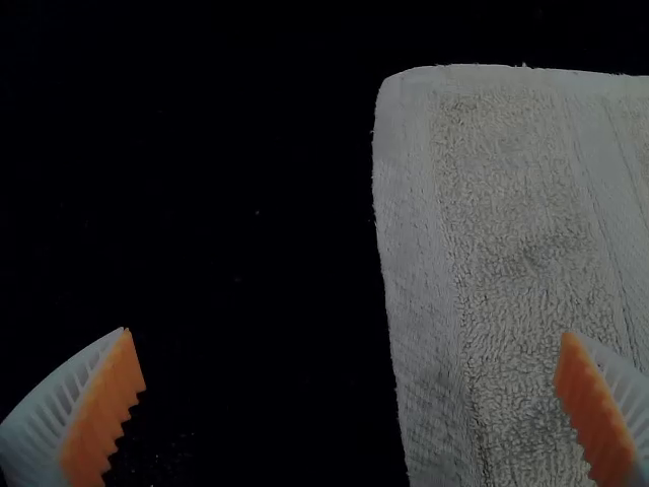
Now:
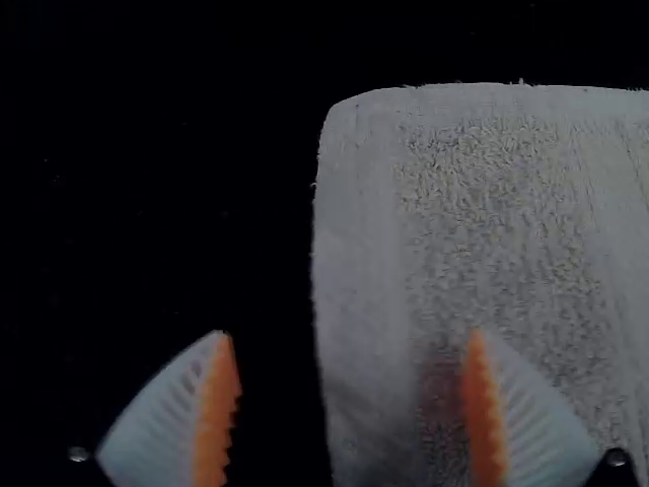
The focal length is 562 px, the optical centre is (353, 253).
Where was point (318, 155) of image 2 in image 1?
[375, 112]
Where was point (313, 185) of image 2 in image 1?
[372, 132]
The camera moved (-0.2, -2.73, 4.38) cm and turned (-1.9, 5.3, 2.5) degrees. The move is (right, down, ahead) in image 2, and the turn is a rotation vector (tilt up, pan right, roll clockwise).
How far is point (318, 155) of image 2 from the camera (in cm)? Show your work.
Same point in image 1: (375, 112)
Lens distortion: small
Without the rotation = (375, 112) rotated by (1.9, -5.3, -2.5) degrees = (316, 92)
Parallax in y = 92 - 155 = -63 px
Pixels from centre = 92 - 253 = -161 px
Depth = (focal length × move down - pixels from centre × move ahead) / parallax = (562 × (-2.73) - (-161) × 4.38) / (-63) = (-1534.26 - (-705.18)) / (-63) = -829.08 / (-63) = 13.2 cm
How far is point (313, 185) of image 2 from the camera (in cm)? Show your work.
Same point in image 1: (372, 132)
Lens distortion: small
Without the rotation = (372, 132) rotated by (1.9, -5.3, -2.5) degrees = (314, 113)
Parallax in y = 113 - 185 = -72 px
Pixels from centre = 113 - 253 = -140 px
Depth = (focal length × move down - pixels from centre × move ahead) / parallax = (562 × (-2.73) - (-140) × 4.38) / (-72) = (-1534.26 - (-613.2)) / (-72) = -921.06 / (-72) = 12.8 cm
